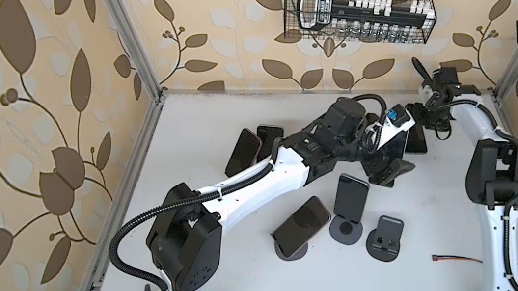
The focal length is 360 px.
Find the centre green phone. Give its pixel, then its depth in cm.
(354, 192), 79.4 cm
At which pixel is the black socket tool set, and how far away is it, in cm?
(317, 10), 86.2 cm
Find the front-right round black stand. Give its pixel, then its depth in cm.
(377, 243), 84.5 cm
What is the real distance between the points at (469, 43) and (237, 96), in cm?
76.0
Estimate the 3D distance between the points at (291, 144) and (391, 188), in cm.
49.1
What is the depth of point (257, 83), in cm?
125.0
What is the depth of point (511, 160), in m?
0.711
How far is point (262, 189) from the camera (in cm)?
53.0
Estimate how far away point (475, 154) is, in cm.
70.5
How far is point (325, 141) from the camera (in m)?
0.641
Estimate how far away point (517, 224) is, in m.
0.678
